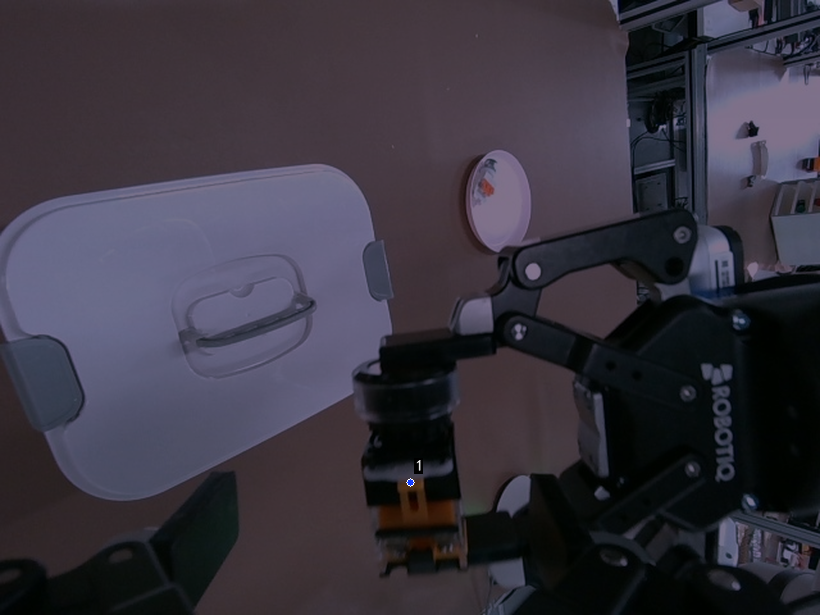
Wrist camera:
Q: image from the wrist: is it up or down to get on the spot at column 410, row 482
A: That's a move up.
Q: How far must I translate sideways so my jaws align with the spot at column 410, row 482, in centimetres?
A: Roughly 0.9 cm right for the spot at column 410, row 482.
